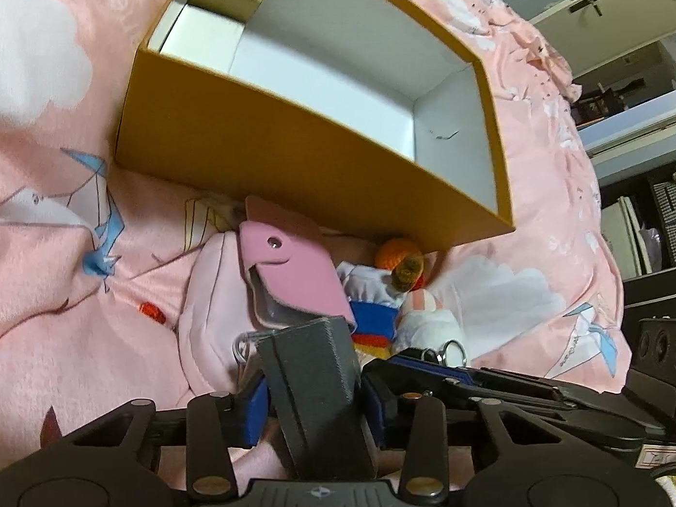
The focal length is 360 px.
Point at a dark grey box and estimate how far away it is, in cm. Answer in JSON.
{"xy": [318, 388], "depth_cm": 12.7}
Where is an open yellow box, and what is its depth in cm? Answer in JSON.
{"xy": [299, 165], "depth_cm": 21.4}
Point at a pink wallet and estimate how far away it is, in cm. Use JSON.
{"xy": [289, 276], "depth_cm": 22.9}
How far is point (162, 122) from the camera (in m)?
0.171
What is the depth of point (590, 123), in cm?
255.5
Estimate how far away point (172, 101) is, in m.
0.154
